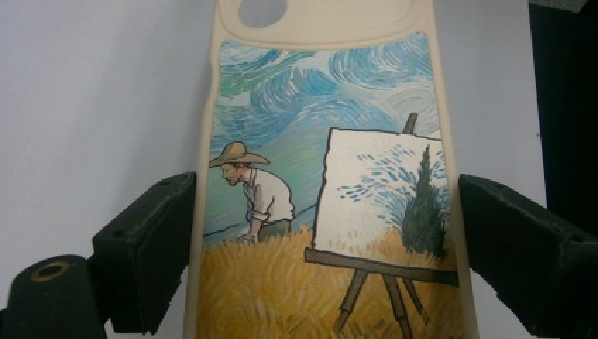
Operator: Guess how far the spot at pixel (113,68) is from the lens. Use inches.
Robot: About 8.3 inches.
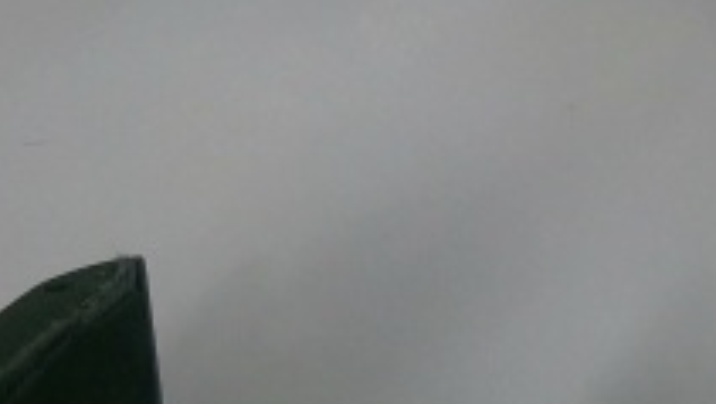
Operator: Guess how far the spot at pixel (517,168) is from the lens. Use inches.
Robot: About 7.1 inches.
